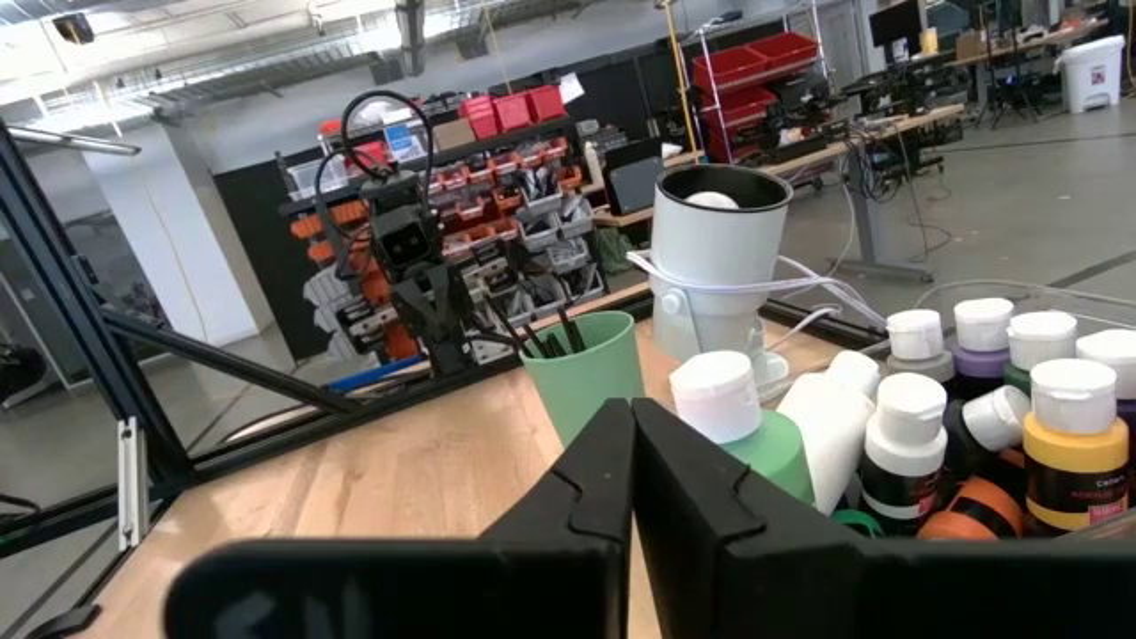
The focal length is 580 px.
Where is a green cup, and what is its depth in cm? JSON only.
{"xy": [593, 375], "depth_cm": 38.9}
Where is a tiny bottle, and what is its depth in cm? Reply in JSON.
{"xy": [906, 437], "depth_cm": 26.7}
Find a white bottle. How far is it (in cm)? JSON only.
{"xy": [826, 405], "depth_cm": 29.9}
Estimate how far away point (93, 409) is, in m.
4.126
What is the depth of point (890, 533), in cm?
28.5
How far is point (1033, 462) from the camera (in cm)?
25.0
